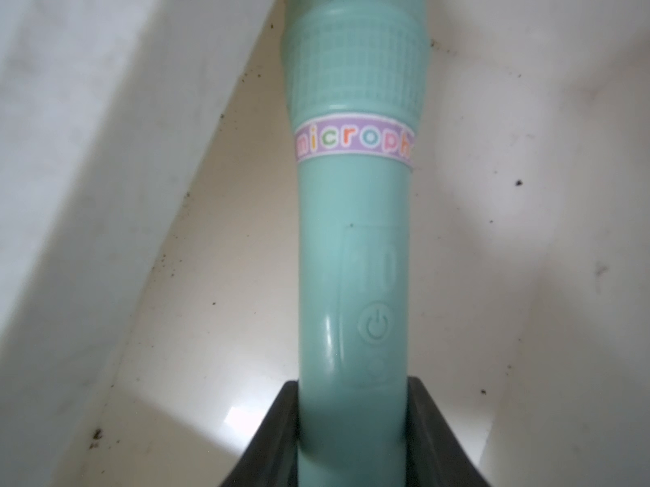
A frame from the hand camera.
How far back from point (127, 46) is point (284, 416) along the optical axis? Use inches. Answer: 1.3 inches.
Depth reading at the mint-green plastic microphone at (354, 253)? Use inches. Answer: 3.1 inches.
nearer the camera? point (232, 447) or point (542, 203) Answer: Point (542, 203).
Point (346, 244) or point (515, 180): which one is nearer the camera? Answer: Point (346, 244).
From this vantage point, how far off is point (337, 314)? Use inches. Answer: 3.1 inches.
